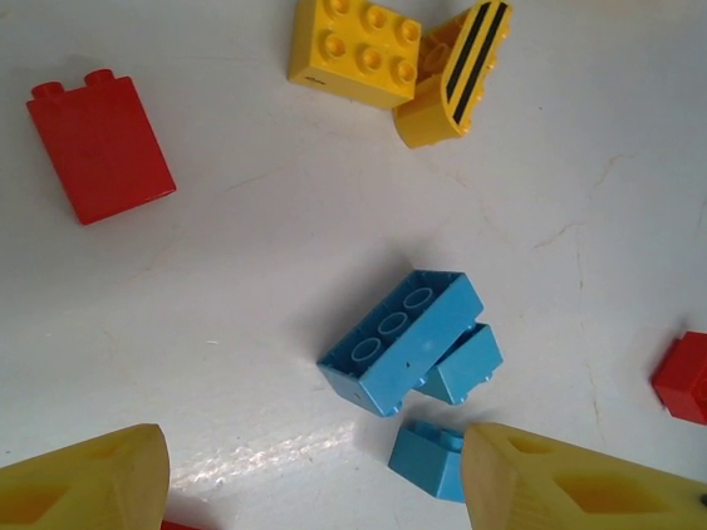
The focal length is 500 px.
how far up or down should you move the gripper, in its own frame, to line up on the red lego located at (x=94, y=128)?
The gripper's vertical error to the red lego located at (x=94, y=128), expressed in its own frame, is 45 mm up.
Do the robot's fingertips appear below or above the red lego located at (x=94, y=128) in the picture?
In the picture, the robot's fingertips are below the red lego located at (x=94, y=128).
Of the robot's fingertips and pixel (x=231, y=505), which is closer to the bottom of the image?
Pixel (x=231, y=505) is closer to the bottom edge than the robot's fingertips.
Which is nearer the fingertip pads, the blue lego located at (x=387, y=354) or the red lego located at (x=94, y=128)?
My pick is the blue lego.
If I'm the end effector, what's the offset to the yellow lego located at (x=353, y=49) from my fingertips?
15 mm to the right, 65 mm up and 132 mm forward in the hand's frame.
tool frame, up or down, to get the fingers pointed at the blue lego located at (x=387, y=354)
To aim directly at the blue lego located at (x=387, y=354), the end effector must shift, in its own frame, down.
